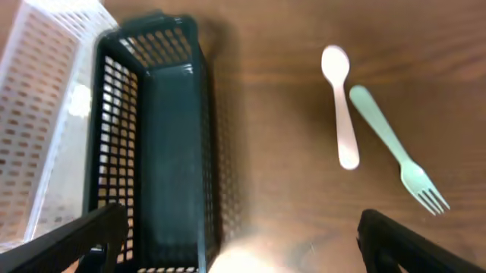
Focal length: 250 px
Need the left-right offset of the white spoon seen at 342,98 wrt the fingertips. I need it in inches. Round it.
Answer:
right by 5
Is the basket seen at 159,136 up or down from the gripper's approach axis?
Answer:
down
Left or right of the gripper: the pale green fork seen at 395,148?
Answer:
right
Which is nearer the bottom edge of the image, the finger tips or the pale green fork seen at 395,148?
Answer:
the finger tips
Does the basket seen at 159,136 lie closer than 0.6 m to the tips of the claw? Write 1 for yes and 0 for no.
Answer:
1
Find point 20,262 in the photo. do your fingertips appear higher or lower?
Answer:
higher
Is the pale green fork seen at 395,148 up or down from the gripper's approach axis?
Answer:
down
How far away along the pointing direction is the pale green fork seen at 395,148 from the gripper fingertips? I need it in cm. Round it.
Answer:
18
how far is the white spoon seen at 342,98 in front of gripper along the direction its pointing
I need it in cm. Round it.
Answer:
22
